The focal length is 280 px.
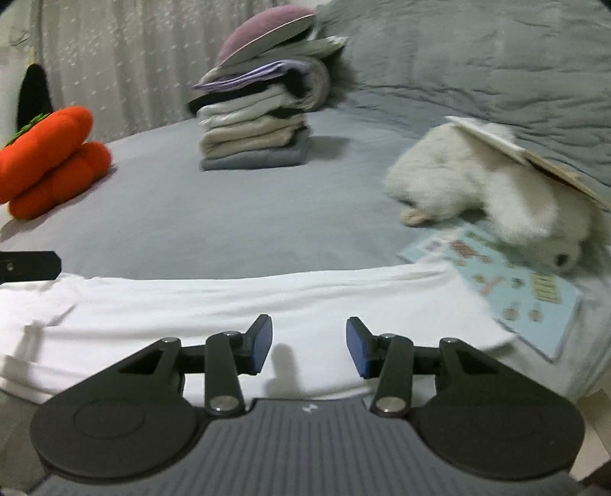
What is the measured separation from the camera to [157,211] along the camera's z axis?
379 millimetres

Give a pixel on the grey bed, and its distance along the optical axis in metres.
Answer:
(229, 225), 0.325 metres

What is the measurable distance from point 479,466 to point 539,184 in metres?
0.247

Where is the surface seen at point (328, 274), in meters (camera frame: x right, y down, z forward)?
(0.016, 0.017, 0.229)

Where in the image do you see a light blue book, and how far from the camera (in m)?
(527, 293), 0.182 m

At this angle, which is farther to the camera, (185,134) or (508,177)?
(185,134)

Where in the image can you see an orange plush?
(50, 160)

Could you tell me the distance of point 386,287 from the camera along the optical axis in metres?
0.210

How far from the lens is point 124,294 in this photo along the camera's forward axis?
0.222m

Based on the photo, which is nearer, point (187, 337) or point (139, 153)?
point (187, 337)

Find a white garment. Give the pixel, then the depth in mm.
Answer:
(229, 301), 212 mm

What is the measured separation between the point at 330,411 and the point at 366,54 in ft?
3.569

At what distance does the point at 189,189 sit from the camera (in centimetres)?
44.1

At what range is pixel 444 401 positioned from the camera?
5.3cm

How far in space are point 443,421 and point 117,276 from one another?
0.310m

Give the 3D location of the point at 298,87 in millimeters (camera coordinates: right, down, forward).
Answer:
(-19, -320, 481)

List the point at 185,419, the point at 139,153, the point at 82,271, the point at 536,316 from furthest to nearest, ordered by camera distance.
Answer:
the point at 139,153
the point at 82,271
the point at 536,316
the point at 185,419

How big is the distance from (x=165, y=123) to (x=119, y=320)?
97.56 inches

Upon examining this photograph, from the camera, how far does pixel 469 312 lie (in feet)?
0.593

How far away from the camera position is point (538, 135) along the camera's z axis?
0.326 meters

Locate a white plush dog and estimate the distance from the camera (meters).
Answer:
(493, 187), 0.218 meters

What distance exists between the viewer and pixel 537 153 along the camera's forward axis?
0.333m
